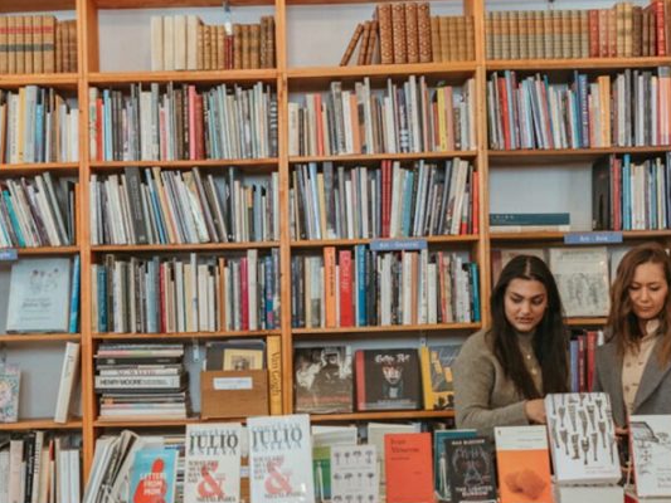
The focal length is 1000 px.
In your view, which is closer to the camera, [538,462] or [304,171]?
[538,462]

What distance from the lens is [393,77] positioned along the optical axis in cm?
449

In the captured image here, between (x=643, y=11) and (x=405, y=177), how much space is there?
1.30 meters

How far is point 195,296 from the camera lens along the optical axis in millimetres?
4458

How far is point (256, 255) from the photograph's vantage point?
4463 millimetres

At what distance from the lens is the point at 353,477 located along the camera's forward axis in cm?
229

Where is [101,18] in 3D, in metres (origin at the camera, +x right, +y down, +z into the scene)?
(-1.12, -1.12, 4.77)

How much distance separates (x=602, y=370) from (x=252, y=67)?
2130 mm

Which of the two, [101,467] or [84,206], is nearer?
[101,467]

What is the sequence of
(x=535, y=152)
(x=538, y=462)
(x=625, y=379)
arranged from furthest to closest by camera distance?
(x=535, y=152) → (x=625, y=379) → (x=538, y=462)

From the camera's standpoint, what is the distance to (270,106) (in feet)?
14.7

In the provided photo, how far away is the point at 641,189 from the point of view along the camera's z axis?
4.45m

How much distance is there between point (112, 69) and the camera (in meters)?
4.76

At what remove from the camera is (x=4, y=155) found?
177 inches

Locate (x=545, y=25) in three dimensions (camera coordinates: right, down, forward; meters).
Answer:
(0.94, -1.01, 4.45)

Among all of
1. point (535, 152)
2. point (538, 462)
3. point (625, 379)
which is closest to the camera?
point (538, 462)

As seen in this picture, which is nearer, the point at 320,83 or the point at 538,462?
the point at 538,462

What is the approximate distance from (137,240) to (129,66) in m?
0.90

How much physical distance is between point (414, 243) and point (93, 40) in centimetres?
177

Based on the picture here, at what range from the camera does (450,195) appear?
4444 millimetres

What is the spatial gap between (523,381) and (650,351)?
413 mm

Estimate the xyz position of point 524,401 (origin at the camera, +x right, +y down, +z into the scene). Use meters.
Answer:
(0.59, 0.47, 3.16)

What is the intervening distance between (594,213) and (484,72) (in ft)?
2.86
